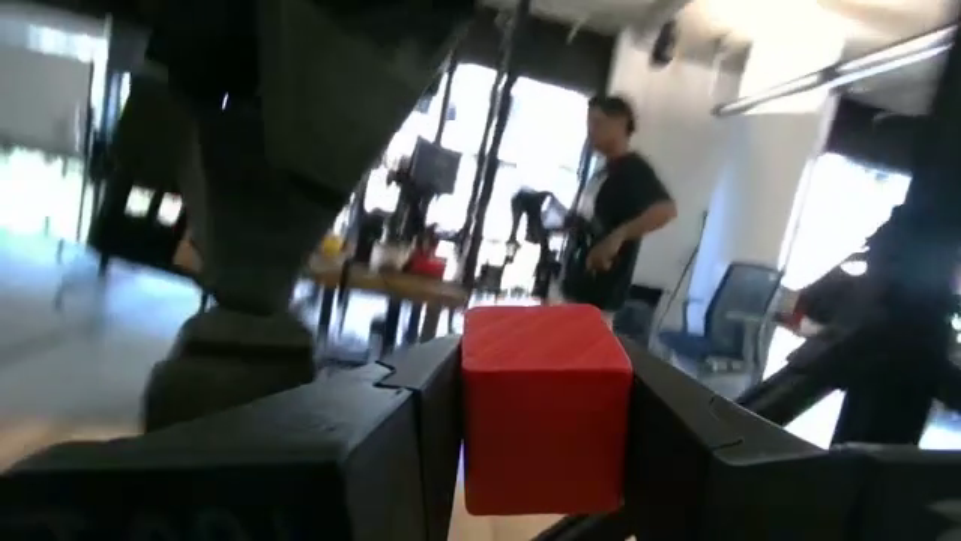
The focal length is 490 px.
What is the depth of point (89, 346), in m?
2.59
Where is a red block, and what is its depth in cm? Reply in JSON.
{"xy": [544, 406], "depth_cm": 8.5}
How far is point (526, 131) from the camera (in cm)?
359.2
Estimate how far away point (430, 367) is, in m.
0.08
